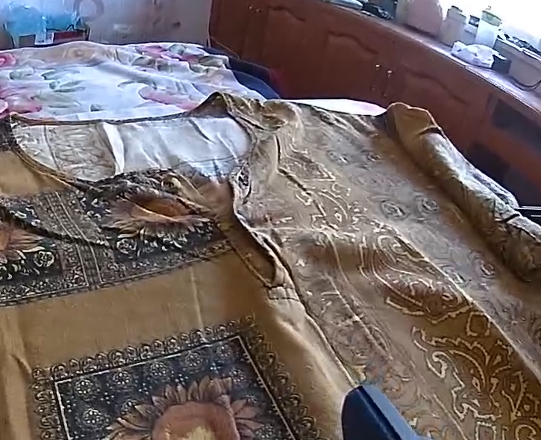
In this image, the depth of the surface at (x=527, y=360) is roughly 22 centimeters.
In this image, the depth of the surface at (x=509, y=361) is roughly 22 centimeters.
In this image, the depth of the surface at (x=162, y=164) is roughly 30 centimeters.
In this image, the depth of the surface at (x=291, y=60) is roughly 181 centimeters.
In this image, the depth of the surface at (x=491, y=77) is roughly 125 centimeters.
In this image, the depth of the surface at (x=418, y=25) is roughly 160 centimeters.
